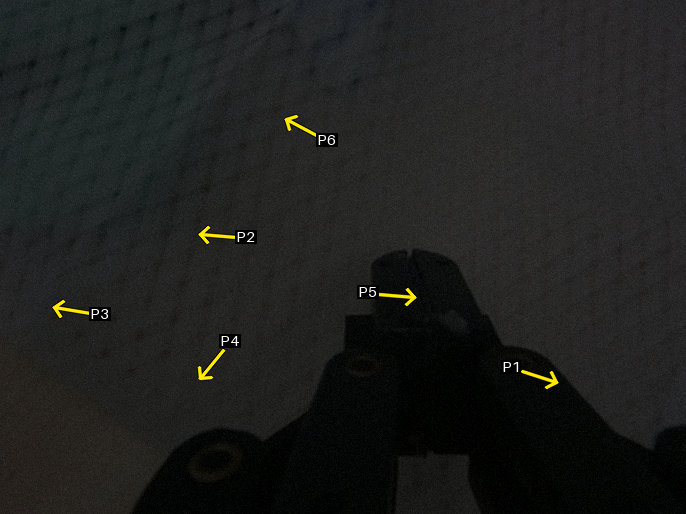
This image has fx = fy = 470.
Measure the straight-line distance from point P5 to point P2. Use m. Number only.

0.088

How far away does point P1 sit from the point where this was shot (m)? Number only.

0.065

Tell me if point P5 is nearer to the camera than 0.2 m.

yes

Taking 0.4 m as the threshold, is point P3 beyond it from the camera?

no

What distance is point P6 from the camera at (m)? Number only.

0.158

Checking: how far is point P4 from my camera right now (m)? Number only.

0.141

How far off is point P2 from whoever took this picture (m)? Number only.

0.151

